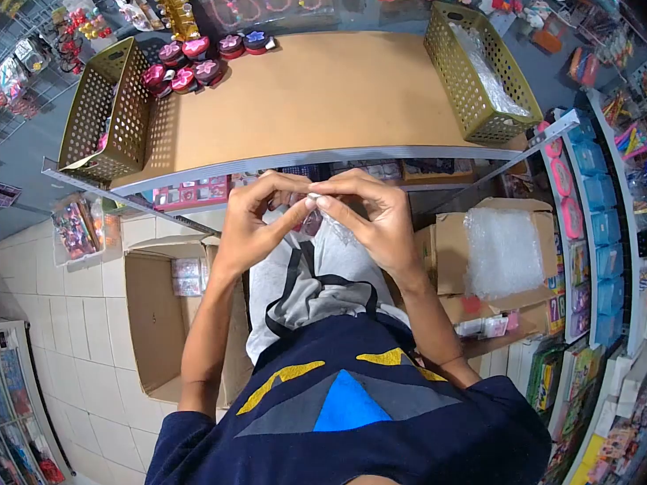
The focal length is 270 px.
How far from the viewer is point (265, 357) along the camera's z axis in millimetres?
448

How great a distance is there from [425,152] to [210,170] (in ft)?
1.242

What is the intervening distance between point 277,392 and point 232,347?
1.489ft

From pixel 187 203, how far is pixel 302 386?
50.1 centimetres

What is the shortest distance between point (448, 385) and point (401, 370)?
0.210 ft

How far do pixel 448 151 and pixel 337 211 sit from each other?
1.043 feet

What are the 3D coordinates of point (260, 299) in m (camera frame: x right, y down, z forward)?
(-0.137, 0.125, 0.579)

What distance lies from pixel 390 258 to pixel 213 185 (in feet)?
1.626

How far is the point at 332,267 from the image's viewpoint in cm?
62.6

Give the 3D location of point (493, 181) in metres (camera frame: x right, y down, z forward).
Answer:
(0.842, -0.292, 1.116)

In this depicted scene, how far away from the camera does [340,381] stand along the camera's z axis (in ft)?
0.947

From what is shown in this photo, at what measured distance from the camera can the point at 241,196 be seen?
0.804 feet

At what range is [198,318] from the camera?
30.5 cm

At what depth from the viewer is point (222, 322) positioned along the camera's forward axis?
1.040 ft

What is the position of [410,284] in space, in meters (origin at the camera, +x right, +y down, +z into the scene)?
(0.095, 0.044, 0.281)

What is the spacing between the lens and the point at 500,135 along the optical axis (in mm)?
391

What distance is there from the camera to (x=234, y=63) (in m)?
0.428

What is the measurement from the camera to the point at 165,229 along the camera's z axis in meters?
1.171
